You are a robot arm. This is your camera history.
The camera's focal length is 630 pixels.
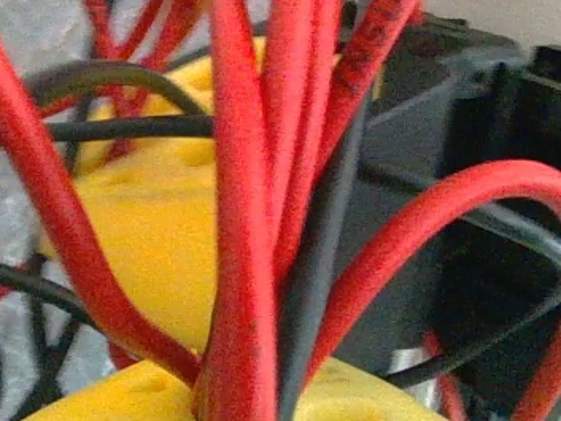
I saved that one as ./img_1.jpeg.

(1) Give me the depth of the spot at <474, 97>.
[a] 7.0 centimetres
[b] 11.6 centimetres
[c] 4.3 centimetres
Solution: b
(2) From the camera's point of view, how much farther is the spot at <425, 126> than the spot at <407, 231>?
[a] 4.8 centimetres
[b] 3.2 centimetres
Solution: b
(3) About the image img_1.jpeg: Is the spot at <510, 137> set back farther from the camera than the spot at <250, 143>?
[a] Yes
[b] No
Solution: a
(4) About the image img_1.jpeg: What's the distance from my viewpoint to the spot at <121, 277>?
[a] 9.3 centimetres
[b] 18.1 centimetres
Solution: a
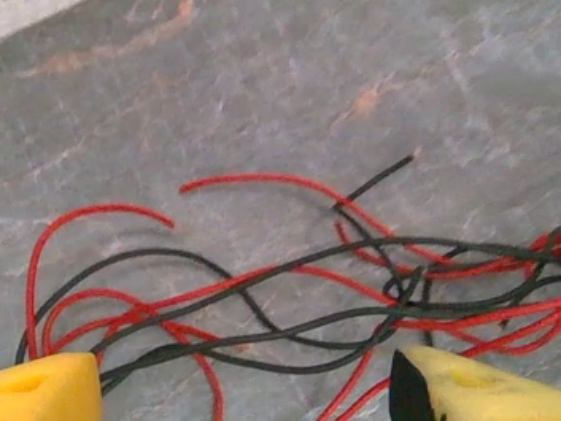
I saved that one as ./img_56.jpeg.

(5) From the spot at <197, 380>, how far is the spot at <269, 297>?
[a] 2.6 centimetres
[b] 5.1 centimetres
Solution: b
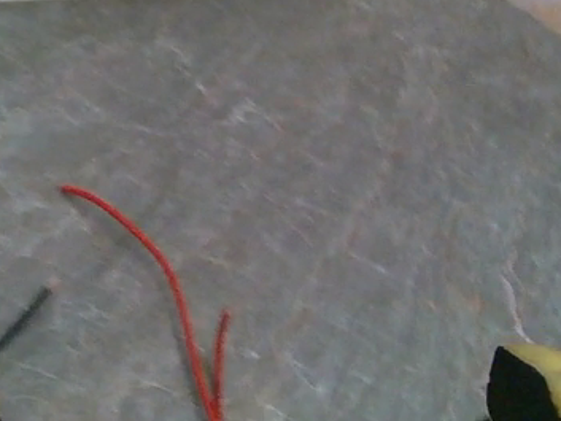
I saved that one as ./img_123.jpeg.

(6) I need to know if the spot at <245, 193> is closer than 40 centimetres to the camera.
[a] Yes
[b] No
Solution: a
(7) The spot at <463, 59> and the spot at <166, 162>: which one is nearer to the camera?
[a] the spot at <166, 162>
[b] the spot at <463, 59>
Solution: a
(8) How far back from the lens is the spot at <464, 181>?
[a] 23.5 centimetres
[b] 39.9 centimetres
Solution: b
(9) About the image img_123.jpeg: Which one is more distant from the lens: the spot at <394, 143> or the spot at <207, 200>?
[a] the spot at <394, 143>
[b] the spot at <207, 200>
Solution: a
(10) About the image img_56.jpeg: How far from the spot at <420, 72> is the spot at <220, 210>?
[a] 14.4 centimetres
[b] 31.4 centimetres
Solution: a
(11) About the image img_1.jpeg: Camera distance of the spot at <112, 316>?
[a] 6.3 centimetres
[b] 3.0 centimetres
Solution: a
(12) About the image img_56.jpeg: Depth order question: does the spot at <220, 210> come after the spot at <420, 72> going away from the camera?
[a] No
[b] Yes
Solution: a
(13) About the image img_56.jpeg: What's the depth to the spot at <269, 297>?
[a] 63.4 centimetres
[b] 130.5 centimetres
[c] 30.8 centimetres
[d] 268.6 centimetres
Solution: c
